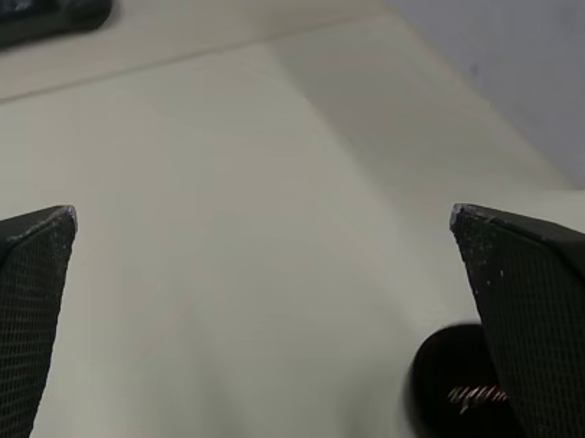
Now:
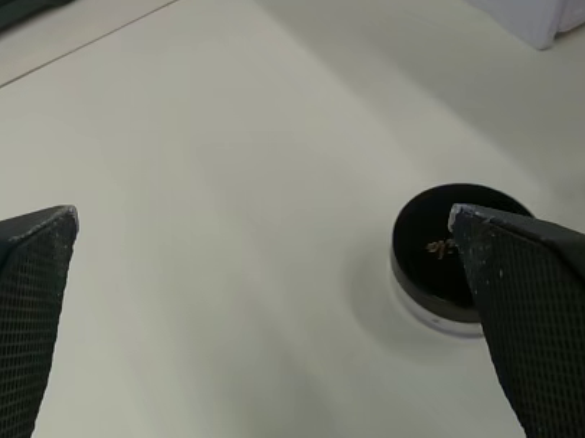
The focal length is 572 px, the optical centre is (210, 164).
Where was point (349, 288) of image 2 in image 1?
[346, 419]
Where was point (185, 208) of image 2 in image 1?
[173, 282]
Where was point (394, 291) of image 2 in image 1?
[398, 435]
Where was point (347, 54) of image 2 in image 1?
[375, 149]
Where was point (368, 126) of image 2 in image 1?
[387, 232]
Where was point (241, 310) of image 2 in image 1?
[218, 419]
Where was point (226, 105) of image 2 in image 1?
[237, 176]
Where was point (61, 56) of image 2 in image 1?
[69, 85]
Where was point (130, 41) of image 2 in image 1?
[145, 85]
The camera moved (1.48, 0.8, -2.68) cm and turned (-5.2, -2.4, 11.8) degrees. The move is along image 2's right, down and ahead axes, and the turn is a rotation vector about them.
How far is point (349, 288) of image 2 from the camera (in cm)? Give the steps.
In image 1: (346, 419)
Lens distortion: small
Without the rotation = (346, 419) rotated by (5.2, 2.4, -11.8) degrees = (410, 328)
Disparity in x = 410 - 349 = 61 px
Pixels from centre = 410 - 210 = 200 px
Depth = (focal length * move right - pixels from centre * move ahead) / disparity = (572 * 1.48 - 200 * (-2.68)) / 61 = (846.56 - (-536)) / 61 = 1382.56 / 61 = 22.7 cm
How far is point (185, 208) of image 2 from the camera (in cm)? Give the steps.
In image 1: (173, 282)
Lens distortion: small
Without the rotation = (173, 282) rotated by (5.2, 2.4, -11.8) degrees = (216, 232)
Disparity in x = 216 - 185 = 31 px
Pixels from centre = 216 - 210 = 6 px
Depth = (focal length * move right - pixels from centre * move ahead) / disparity = (572 * 1.48 - 6 * (-2.68)) / 31 = (846.56 - (-16.08)) / 31 = 862.64 / 31 = 27.8 cm
